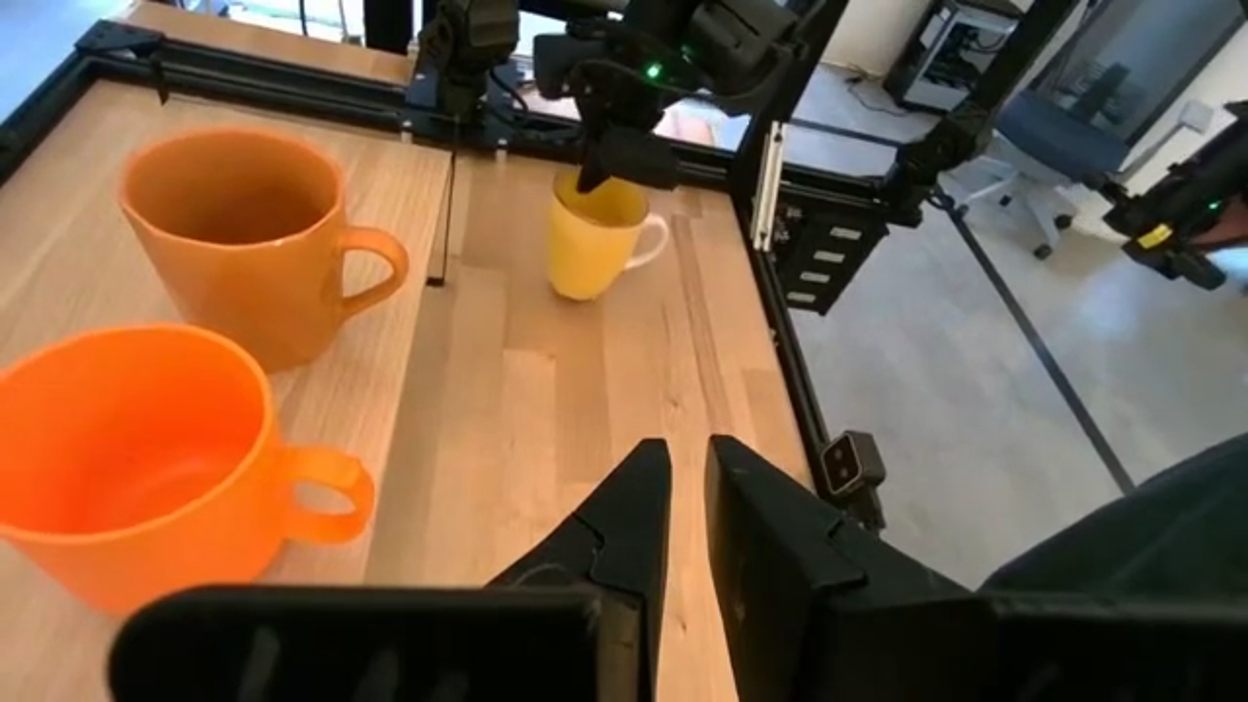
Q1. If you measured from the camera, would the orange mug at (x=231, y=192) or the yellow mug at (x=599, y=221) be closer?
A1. orange mug

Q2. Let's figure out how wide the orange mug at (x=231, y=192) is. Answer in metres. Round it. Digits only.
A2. 0.10

